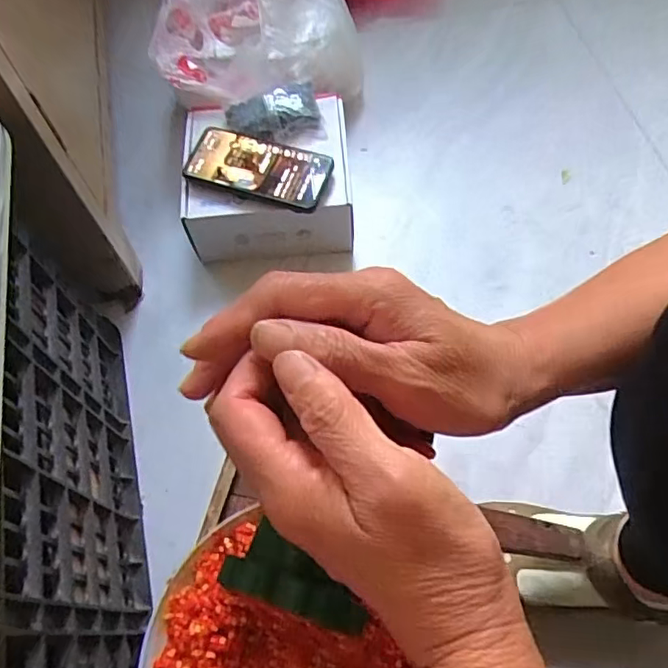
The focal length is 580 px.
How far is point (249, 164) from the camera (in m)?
0.671
